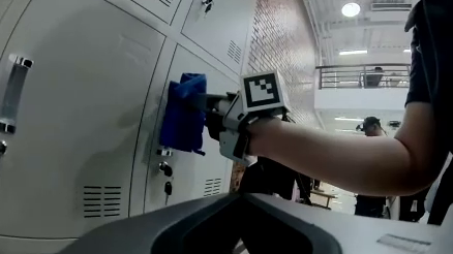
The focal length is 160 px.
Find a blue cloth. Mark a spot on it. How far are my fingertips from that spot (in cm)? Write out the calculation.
Where the fingertips would meet: at (250, 190), depth ~ 11.0 cm
Blue cloth: at (183, 125), depth ~ 29.9 cm
Forward = object depth - fingertip depth = 29.9 - 11.0 = 18.9 cm
Right of the fingertips ~ -12.0 cm
Down from the fingertips ~ -4.1 cm
Total distance = sqrt(forward**2 + right**2 + down**2) = sqrt(18.9**2 + (-12.0)**2 + (-4.1)**2) = 22.8 cm
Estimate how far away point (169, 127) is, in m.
0.293
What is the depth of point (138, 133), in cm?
26.5
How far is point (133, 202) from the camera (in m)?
0.252
